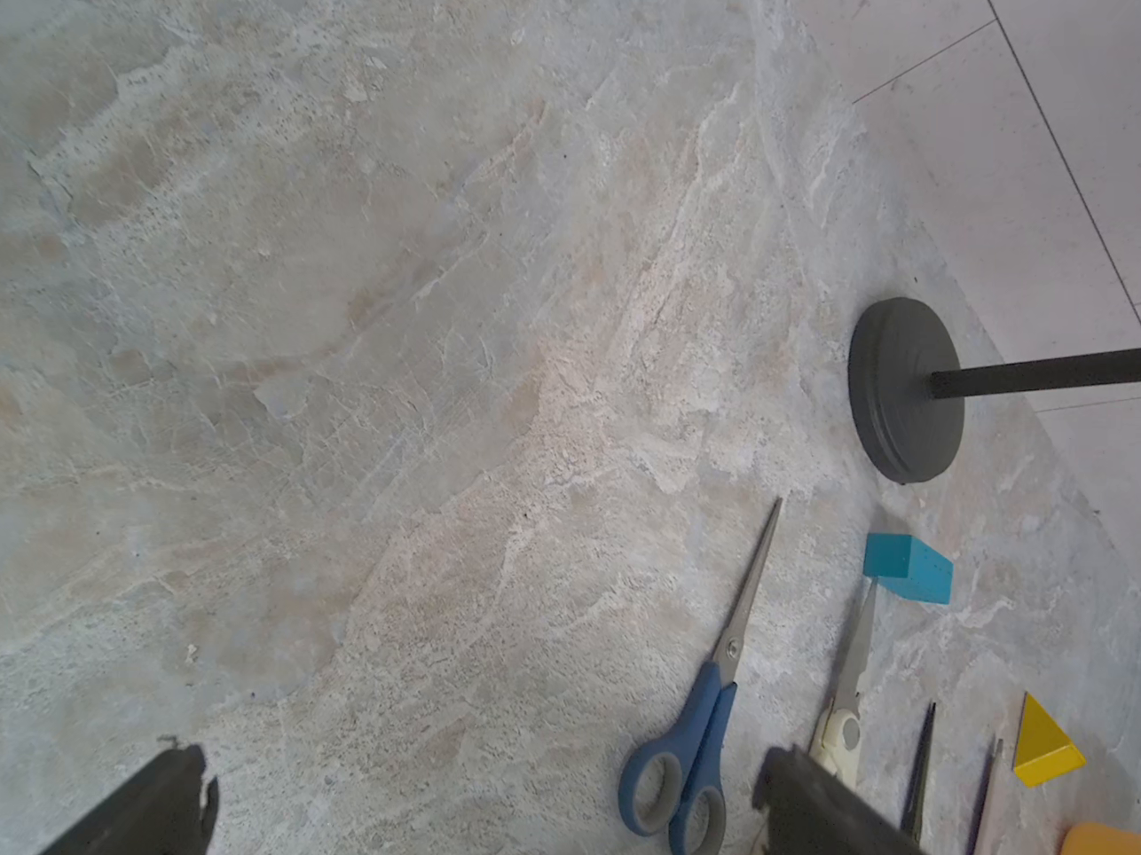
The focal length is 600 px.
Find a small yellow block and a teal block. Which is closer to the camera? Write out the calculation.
Small yellow block: at (1045, 756), depth ≈ 42.2 cm
Teal block: at (915, 572), depth ≈ 33.8 cm
Compare the depths: 33.8 < 42.2
Closer: teal block
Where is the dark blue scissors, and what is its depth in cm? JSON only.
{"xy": [684, 753], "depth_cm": 26.2}
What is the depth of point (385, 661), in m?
0.207
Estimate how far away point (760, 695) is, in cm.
30.1
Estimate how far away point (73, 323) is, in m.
0.170
